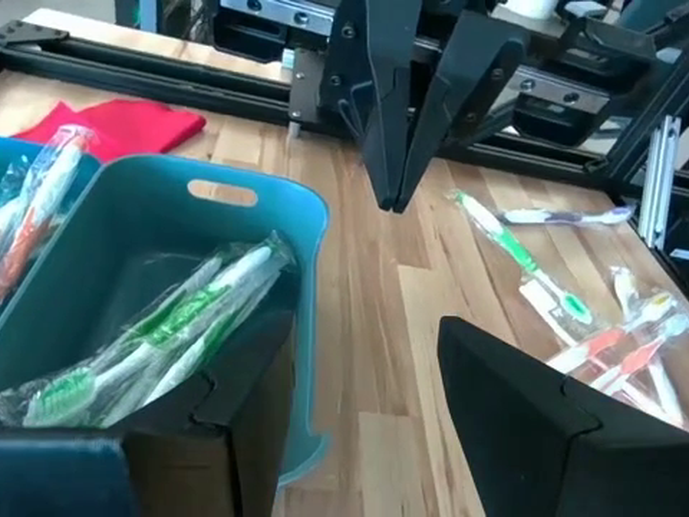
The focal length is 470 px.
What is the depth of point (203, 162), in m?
0.31
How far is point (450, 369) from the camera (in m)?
0.10
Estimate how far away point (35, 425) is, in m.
0.18
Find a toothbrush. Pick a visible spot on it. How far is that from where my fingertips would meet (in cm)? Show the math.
Where the fingertips would meet: pixel (370, 343), depth ≈ 11.0 cm
Toothbrush: pixel (572, 303), depth ≈ 41.4 cm
Ahead = object depth − fingertip depth = 41.4 − 11.0 = 30.4 cm
Right of the fingertips ≈ 20.9 cm
Down from the fingertips ≈ 1.8 cm
Total distance = √(ahead² + right² + down²) = √(30.4² + 20.9² + 1.8²) = 36.9 cm
